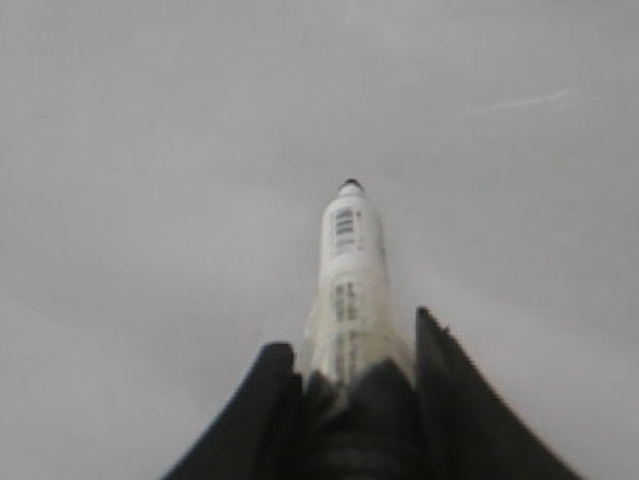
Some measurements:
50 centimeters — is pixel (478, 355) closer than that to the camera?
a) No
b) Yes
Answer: b
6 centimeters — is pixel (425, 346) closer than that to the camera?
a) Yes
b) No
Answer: b
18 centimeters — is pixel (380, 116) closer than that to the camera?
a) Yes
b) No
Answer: b
